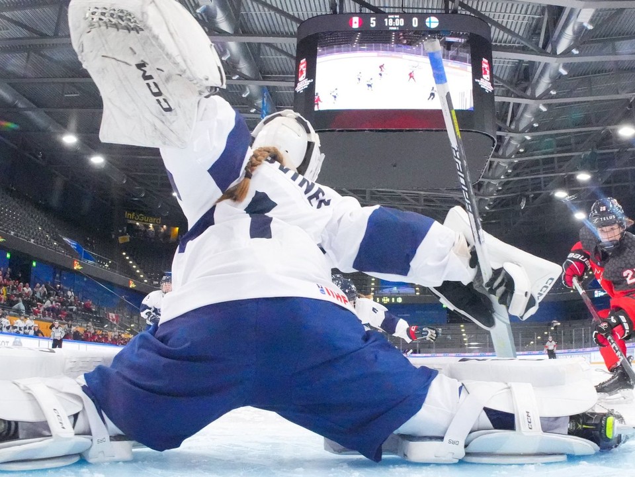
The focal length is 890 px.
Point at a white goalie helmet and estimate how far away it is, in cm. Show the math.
Location: (291, 141)
Edge pixels: (264, 118), (321, 167)
Span in the image = √((321 - 264)² + (167 - 118)²) = 75 px
True span ≈ 26.6 cm
Depth = focal length × true span / span in the image = 890 × 26.6 / 75 = 315.7 cm
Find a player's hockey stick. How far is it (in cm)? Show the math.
Location: (468, 197)
Edge pixels: (431, 38), (508, 356)
Span in the image = √((508 - 431)² + (356 - 38)²) = 327 px
True span ≈ 103.5 cm
Depth = focal length × true span / span in the image = 890 × 103.5 / 327 = 281.7 cm
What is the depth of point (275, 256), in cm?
264.0
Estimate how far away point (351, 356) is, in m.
2.583
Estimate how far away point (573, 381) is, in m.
2.804
